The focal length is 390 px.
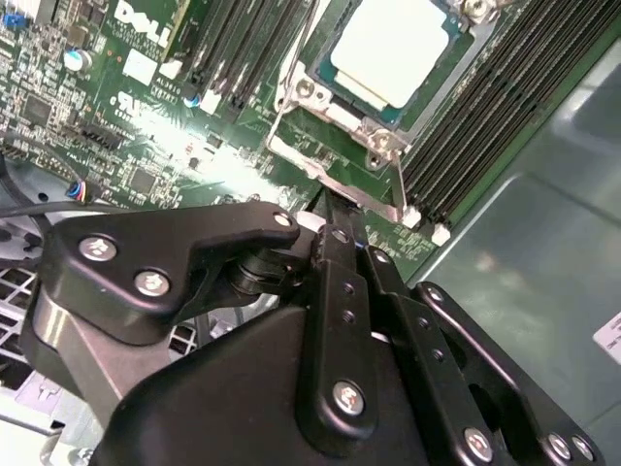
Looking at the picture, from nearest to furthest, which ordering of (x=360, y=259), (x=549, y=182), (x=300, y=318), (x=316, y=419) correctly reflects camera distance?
(x=316, y=419) < (x=300, y=318) < (x=360, y=259) < (x=549, y=182)

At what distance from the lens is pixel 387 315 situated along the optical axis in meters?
0.10

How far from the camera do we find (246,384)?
2.60 inches

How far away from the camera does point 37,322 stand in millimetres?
74

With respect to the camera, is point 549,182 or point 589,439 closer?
point 589,439

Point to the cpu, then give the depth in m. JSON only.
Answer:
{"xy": [393, 49], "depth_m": 0.175}

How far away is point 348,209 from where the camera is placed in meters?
0.16

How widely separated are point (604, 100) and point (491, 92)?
1.98 inches

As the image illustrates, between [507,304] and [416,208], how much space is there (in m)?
0.07

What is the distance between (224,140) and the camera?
20.0 centimetres

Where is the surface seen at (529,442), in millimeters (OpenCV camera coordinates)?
(50, 48, 85)

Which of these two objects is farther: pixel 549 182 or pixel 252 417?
pixel 549 182

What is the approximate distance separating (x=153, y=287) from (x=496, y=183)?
19.7 cm

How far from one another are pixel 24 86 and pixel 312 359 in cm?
20.4

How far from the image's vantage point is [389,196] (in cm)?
21.6

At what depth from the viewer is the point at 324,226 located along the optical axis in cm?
13.2

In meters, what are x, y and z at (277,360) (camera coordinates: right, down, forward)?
(-0.006, 0.025, 0.074)

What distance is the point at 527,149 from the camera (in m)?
0.20
